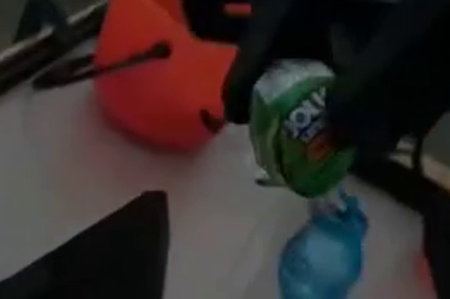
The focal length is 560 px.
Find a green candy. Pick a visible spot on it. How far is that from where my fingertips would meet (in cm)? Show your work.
Where the fingertips would meet: at (306, 222), depth ≈ 11.0 cm
Green candy: at (301, 124), depth ≈ 13.1 cm
Forward = object depth - fingertip depth = 13.1 - 11.0 = 2.1 cm
Right of the fingertips ≈ 0.1 cm
Down from the fingertips ≈ -1.9 cm
Distance = √(forward² + right² + down²) = √(2.1² + 0.1² + (-1.9)²) = 2.8 cm
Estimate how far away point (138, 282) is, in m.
0.09
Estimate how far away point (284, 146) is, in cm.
13.1
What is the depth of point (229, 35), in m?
0.24
